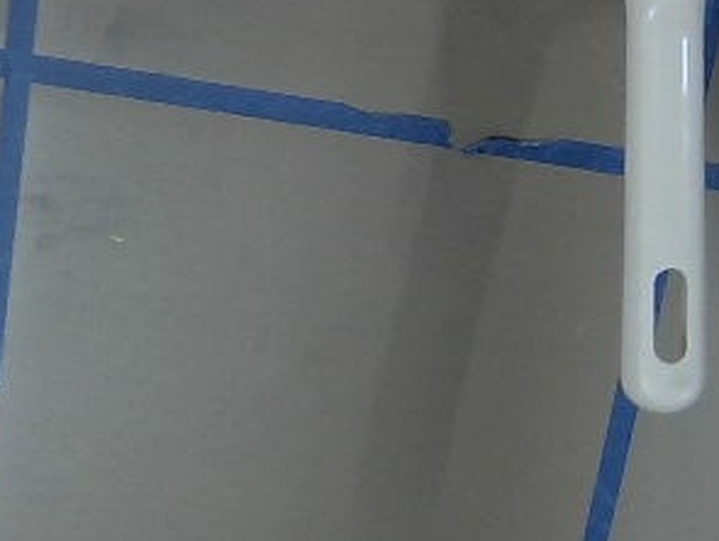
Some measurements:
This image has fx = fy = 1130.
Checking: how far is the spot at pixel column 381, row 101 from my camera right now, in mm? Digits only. 400
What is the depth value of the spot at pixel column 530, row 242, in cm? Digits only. 41
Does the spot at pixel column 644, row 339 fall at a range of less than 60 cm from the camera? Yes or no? Yes.
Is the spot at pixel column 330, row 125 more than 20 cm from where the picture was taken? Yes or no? Yes.
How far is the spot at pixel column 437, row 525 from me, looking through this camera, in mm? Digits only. 440
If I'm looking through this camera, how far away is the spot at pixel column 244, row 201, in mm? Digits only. 409
